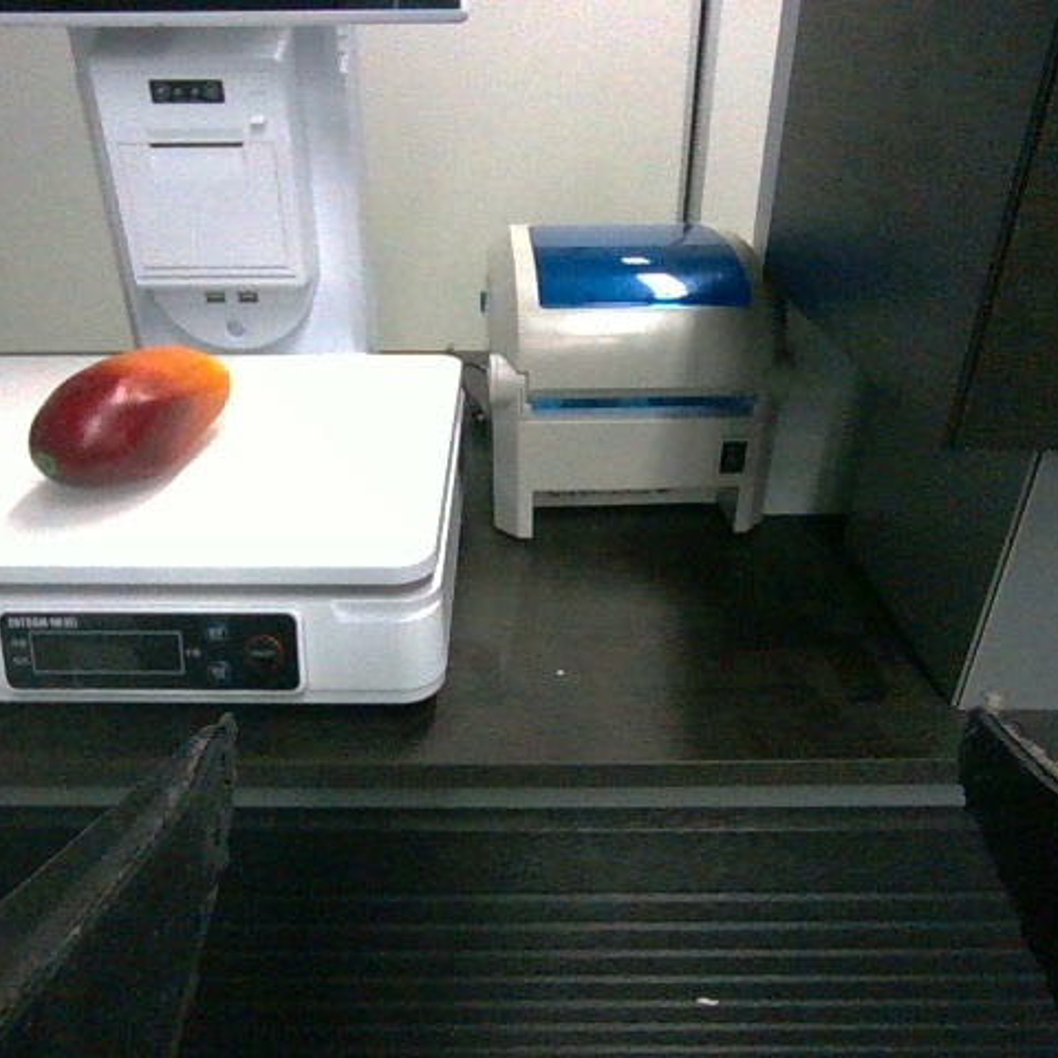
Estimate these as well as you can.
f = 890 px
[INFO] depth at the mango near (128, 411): 40.6 cm
